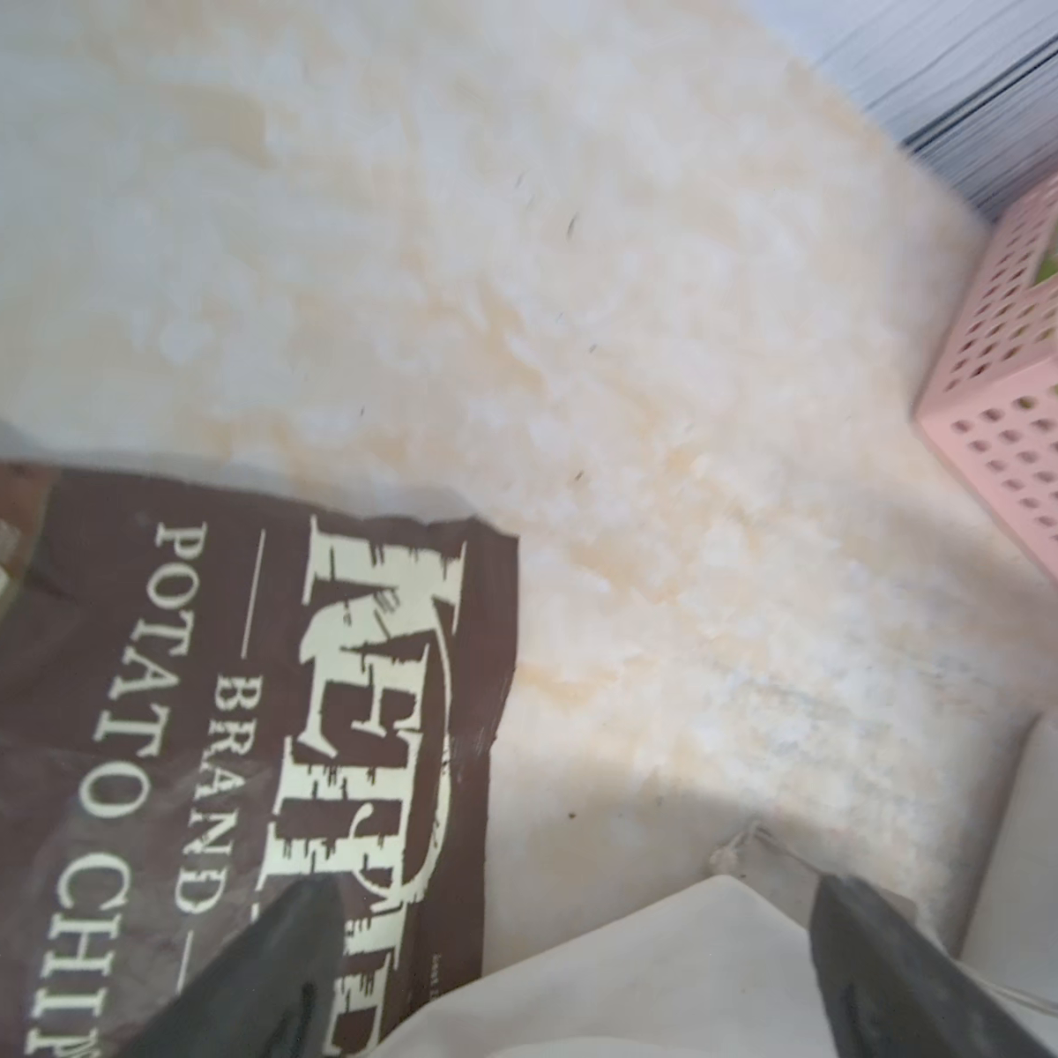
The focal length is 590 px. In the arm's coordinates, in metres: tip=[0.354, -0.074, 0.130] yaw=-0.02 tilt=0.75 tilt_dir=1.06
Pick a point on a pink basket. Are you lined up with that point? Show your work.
Pink basket: pixel (1019, 416)
Spot straight below the gripper: (434, 791)
Offset right in the picture ≈ 0.256 m
Offset up in the picture ≈ 0.141 m
Picture right, in the arm's axes = (cos(yaw), sin(yaw)) = (cos(-0.02), sin(-0.02)) = (1.000, -0.020)
Picture up, in the arm's axes = (-sin(yaw), cos(yaw)) = (0.020, 1.000)
Move = offset right * picture right + offset up * picture up = 0.256 * (1.000, -0.020) + 0.141 * (0.020, 1.000) = (0.259, 0.136) m
Goal = tip + move = (0.354, -0.074) + (0.259, 0.136) = (0.613, 0.062) m
Length of the move = sqrt(0.259^2 + 0.136^2) = 0.293 m
Lined up (within 0.02 m)? 0.293 >= 0.02, so no
